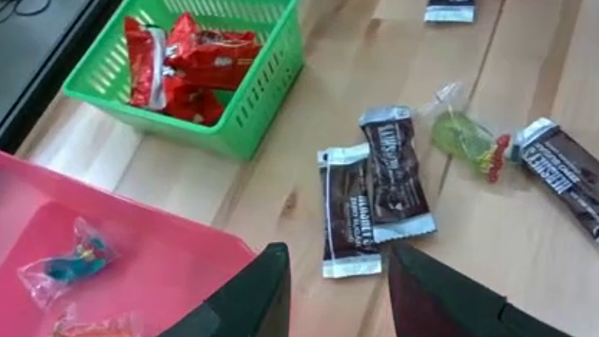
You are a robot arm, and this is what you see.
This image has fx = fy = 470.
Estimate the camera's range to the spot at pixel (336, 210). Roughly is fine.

0.26 meters or so.

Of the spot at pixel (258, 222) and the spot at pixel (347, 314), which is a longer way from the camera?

It would be the spot at pixel (258, 222).

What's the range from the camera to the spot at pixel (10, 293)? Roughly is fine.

It's 0.33 meters away.

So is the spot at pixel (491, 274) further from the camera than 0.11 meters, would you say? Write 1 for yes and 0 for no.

1

